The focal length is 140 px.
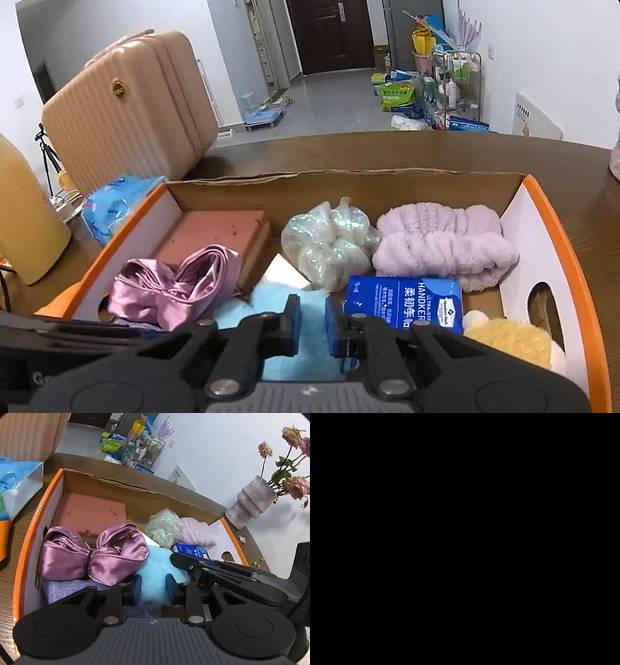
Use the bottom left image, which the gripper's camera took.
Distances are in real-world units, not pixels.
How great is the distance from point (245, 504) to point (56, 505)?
1.930ft

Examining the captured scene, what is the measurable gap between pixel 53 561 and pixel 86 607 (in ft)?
0.218

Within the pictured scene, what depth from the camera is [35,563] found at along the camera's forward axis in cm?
9.2

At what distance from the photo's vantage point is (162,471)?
1.530m

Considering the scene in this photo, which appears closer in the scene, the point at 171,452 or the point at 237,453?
the point at 237,453

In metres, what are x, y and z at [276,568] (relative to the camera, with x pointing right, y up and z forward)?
(0.599, -0.129, 0.512)

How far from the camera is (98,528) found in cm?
16.9

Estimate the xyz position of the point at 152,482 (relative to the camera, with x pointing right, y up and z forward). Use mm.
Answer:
(-6, 174, 393)

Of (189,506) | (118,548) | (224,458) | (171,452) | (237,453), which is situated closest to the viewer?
(118,548)

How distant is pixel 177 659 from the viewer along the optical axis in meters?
0.037

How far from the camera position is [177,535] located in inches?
8.70

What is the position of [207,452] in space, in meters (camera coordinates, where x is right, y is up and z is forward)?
(0.441, 0.748, 0.971)

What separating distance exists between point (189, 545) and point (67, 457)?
367 mm

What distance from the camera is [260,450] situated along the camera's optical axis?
1.142ft

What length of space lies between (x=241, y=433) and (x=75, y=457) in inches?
42.39

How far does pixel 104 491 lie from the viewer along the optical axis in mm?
192

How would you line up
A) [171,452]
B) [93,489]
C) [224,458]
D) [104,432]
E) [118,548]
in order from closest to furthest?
[118,548] → [93,489] → [224,458] → [171,452] → [104,432]

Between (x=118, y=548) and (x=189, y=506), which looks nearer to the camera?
(x=118, y=548)

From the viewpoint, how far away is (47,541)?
0.105 meters

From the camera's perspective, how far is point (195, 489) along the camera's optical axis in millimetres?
1071

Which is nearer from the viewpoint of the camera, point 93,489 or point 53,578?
point 53,578

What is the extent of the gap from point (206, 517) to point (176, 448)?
1.437 meters

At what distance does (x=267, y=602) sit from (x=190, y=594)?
6.0cm
